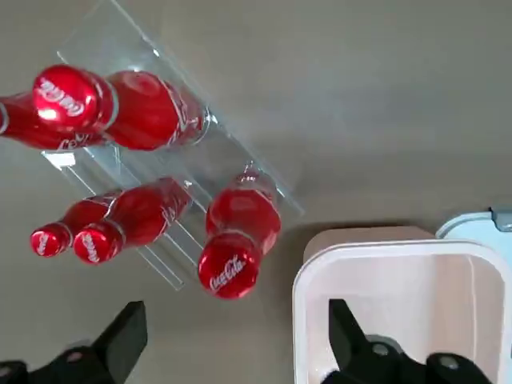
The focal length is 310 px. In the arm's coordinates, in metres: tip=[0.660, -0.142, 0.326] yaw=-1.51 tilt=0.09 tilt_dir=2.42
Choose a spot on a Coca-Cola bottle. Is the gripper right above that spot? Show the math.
Coca-Cola bottle: pixel (50, 239)
Going straight down, the gripper lands at: (265, 191)
Error right in the picture ≈ -0.184 m
Error up in the picture ≈ -0.006 m
Picture right, in the arm's axes = (cos(yaw), sin(yaw)) = (cos(-1.51), sin(-1.51)) = (0.061, -0.998)
Picture up, in the arm's axes = (-sin(yaw), cos(yaw)) = (0.998, 0.061)
Move = error right · picture right + error up · picture up = -0.184 · (0.061, -0.998) + (-0.006) · (0.998, 0.061) = (-0.017, 0.183) m
New position = tip + move = (0.660, -0.142) + (-0.017, 0.183) = (0.643, 0.041) m
Distance to move = √((-0.017)² + 0.183²) = 0.184 m
Lined up (within 0.02 m)? 0.184 ≥ 0.02, so no
